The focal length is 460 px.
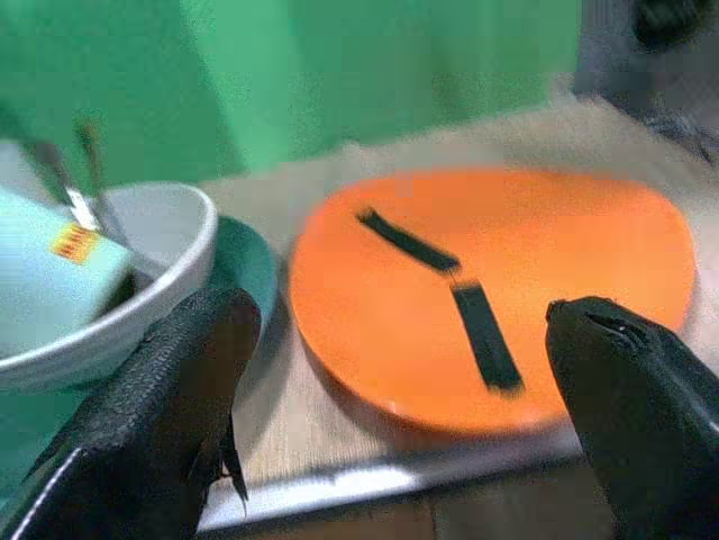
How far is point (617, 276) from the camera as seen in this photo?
0.800 ft

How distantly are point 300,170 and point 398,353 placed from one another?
246mm

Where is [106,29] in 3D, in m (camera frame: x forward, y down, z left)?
(0.356, -0.189, 0.201)

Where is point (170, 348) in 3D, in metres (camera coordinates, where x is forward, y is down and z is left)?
(0.070, 0.012, 0.029)

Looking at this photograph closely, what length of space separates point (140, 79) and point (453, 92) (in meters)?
0.27

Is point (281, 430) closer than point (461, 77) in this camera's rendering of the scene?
Yes

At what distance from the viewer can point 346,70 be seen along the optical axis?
0.40 m

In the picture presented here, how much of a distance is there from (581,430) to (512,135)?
36.9 centimetres

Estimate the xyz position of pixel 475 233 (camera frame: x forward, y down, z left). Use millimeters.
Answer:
(295, -24, -74)

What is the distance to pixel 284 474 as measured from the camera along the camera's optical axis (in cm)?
20.4

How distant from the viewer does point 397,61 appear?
397mm

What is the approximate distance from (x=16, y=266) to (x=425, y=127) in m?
0.35

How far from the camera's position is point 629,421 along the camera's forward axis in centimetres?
7.1

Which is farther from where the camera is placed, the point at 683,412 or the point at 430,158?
the point at 430,158

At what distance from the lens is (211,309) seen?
0.08 m

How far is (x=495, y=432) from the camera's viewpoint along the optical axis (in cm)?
18.3

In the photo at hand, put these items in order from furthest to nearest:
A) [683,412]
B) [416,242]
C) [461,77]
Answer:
[461,77], [416,242], [683,412]

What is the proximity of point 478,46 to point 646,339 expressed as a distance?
0.39 meters

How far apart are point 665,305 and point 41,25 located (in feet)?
1.52

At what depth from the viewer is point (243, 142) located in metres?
0.43

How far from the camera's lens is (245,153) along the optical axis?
433 mm

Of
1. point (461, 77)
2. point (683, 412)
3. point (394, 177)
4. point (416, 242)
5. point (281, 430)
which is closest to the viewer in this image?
point (683, 412)

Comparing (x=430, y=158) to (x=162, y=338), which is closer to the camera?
(x=162, y=338)
